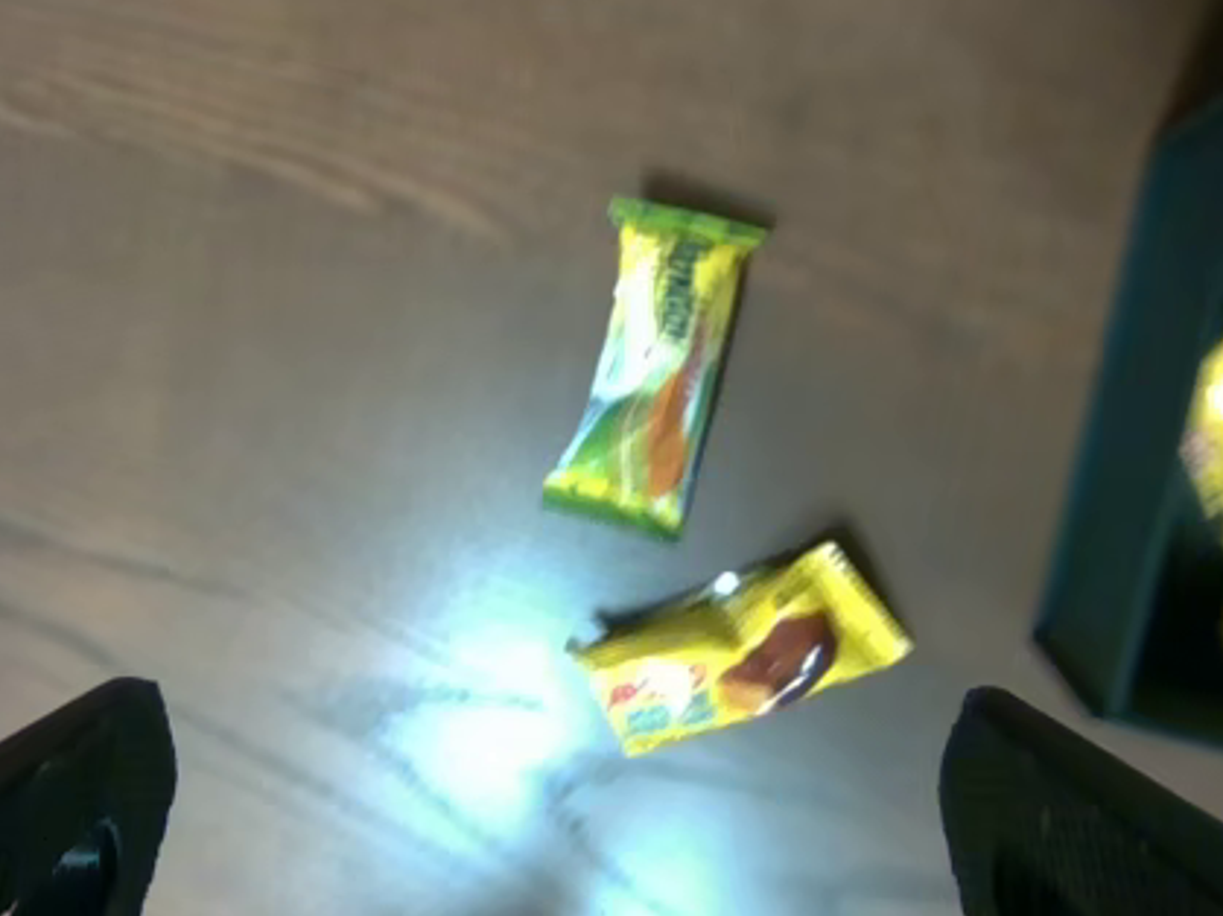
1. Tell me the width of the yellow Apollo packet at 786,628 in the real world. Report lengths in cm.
Approximately 5.2 centimeters.
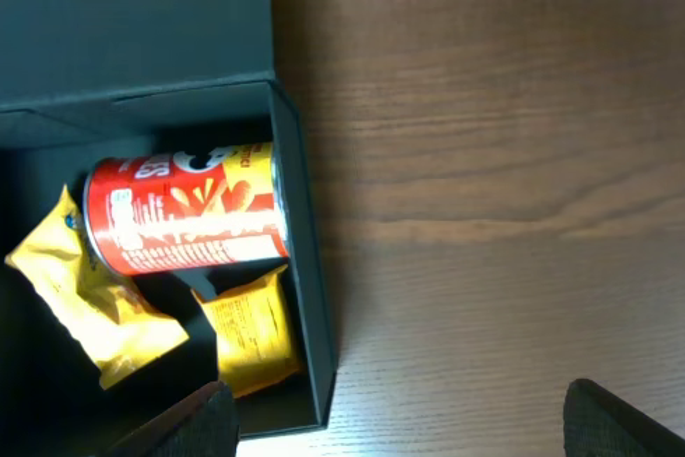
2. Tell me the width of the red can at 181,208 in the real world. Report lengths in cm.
Approximately 6.2 centimeters.
